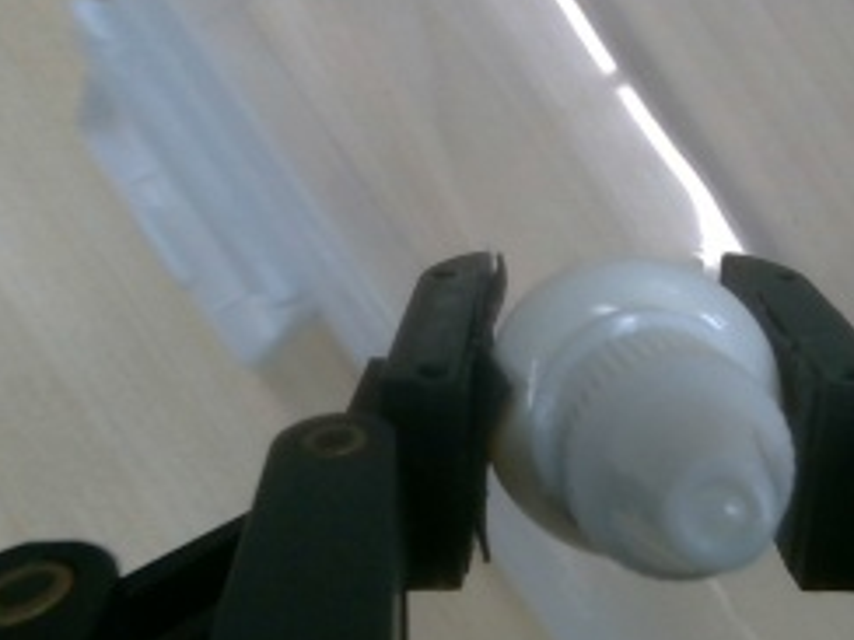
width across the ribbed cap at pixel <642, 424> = 2 cm.
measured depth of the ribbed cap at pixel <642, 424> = 7 cm.
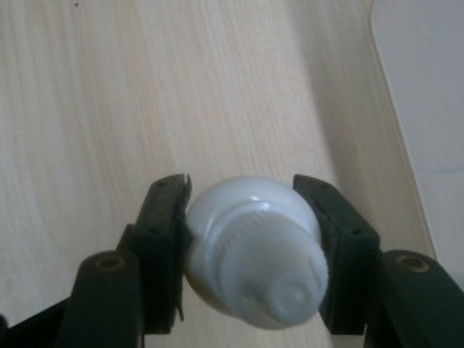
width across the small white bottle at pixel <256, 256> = 3 cm.
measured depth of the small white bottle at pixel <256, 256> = 7 cm.
